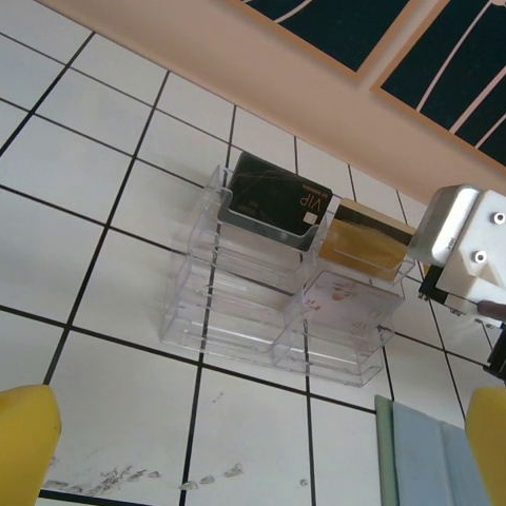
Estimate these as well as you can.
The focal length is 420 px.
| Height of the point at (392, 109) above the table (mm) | 94 |
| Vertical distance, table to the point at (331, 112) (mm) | 46 |
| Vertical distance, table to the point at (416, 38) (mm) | 185 |
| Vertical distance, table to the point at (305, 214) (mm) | 97 |
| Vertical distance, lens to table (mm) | 279 |
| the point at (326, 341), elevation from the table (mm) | 0 |
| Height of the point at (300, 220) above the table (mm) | 93 |
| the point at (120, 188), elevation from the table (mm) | 0 |
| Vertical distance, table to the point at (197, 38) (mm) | 43 |
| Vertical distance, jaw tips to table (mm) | 199 |
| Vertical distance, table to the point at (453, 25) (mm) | 220 |
